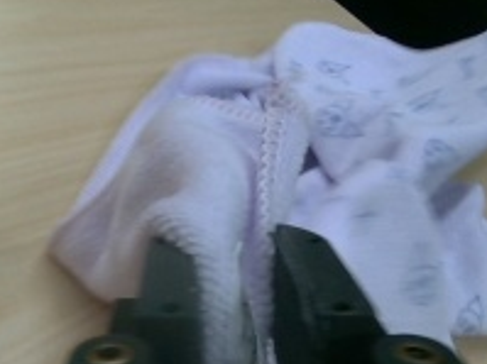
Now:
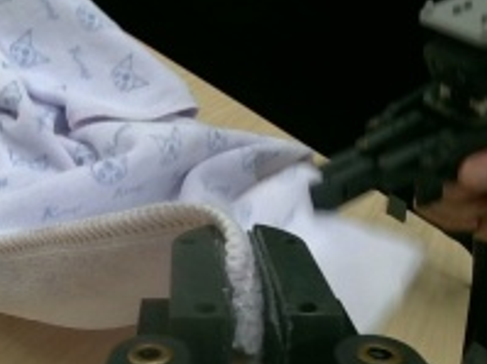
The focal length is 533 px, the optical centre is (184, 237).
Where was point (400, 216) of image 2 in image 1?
out of view
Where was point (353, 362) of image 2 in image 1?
on the gripper
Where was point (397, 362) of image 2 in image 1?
on the gripper
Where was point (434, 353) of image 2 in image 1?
out of view
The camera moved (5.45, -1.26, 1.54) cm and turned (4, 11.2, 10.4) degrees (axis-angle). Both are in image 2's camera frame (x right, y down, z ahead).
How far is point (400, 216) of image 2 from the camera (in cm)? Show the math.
In image 1: out of view, so can't triangulate
Estimated depth: about 51.3 cm
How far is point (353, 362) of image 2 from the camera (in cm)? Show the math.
In image 1: it moves with the camera, so can't triangulate
Estimated depth: about 6.7 cm
